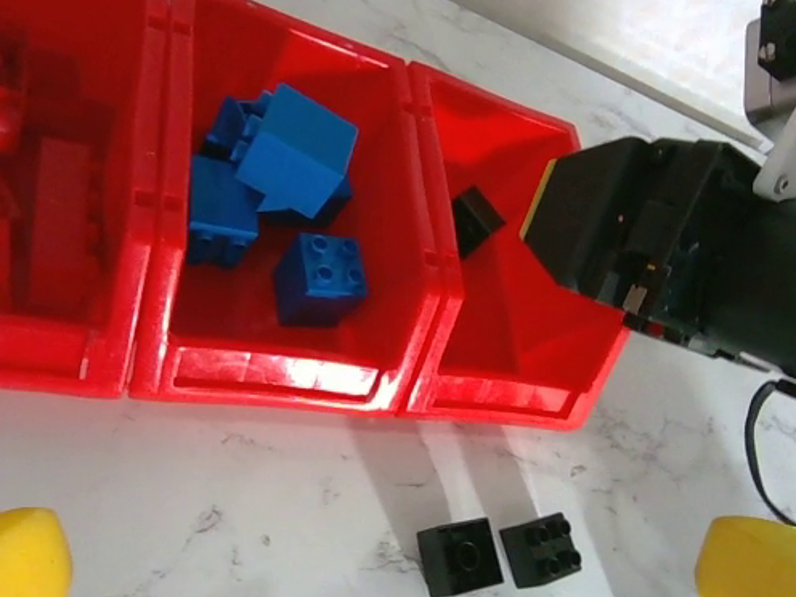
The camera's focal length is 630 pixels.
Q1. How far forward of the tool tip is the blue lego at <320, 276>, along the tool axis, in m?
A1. 0.199 meters

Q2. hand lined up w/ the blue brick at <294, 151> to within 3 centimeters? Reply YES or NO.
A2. NO

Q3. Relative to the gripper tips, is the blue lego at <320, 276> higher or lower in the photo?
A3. higher

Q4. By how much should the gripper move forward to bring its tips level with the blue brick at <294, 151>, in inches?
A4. 7.4 inches

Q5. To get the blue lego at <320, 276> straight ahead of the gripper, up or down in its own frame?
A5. down

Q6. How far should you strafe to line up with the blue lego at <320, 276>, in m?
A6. 0.030 meters left

